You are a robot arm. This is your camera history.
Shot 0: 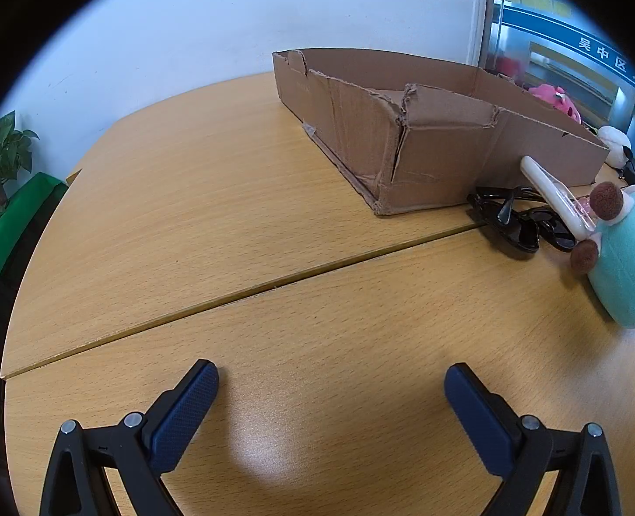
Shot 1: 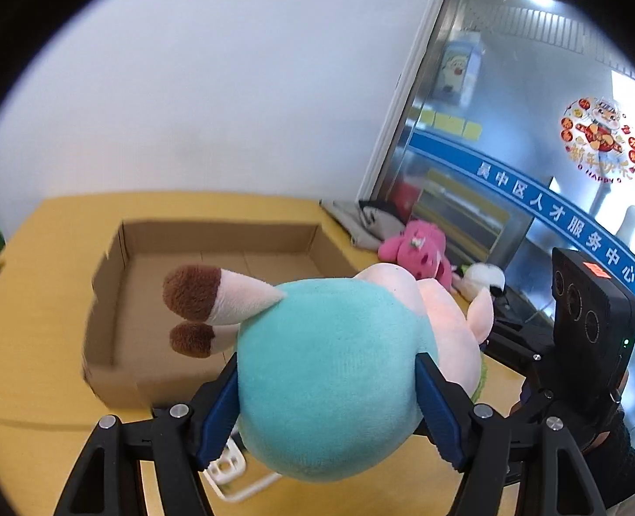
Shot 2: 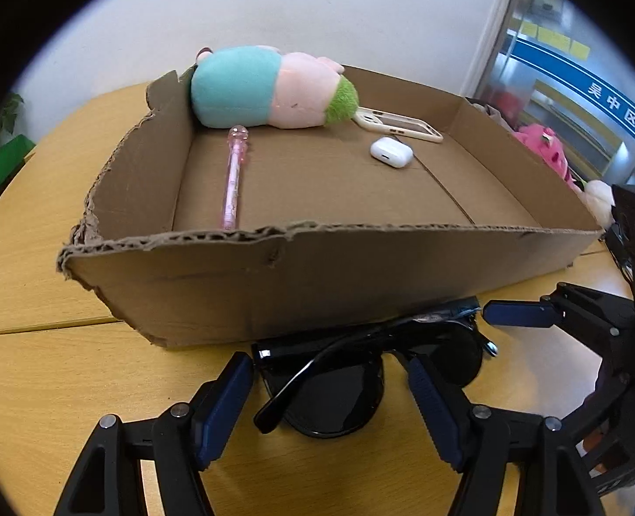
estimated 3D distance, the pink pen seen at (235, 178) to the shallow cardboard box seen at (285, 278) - 14.5 cm
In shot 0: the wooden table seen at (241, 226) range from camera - 17.1 cm
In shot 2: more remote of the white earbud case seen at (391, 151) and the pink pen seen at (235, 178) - The white earbud case
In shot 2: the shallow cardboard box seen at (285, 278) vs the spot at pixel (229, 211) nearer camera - The shallow cardboard box seen at (285, 278)
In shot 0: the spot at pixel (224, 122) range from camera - 32.3 cm
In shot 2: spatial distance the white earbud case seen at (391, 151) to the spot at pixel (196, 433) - 28.8 cm
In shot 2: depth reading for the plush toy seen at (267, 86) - 22.9 cm
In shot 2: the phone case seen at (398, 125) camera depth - 37.4 cm
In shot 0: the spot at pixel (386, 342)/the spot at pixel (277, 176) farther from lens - The spot at pixel (277, 176)
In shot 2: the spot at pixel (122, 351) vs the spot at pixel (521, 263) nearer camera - The spot at pixel (122, 351)
